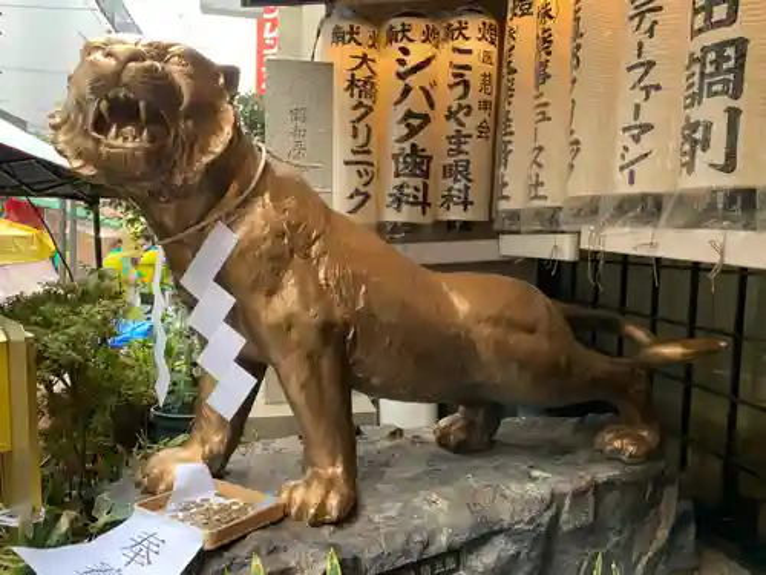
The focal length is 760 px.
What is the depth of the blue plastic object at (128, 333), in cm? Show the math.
Opposite edges: (109, 340), (152, 324)
Actual size ≈ 11.1 cm
Size in pixels = sqrt((152 - 109)^2 + (340 - 324)^2) = 46 px
Distance from the camera = focal length * actual size / size in pixels = 760 * 11.1 / 46 = 183.4 cm
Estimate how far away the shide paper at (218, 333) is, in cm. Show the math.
Opposite edges: (208, 234), (231, 418)
Actual size ≈ 24.9 cm
Size in pixels = sqrt((231 - 208)^2 + (418 - 234)^2) = 185 px
Distance from the camera = focal length * actual size / size in pixels = 760 * 24.9 / 185 = 102.3 cm
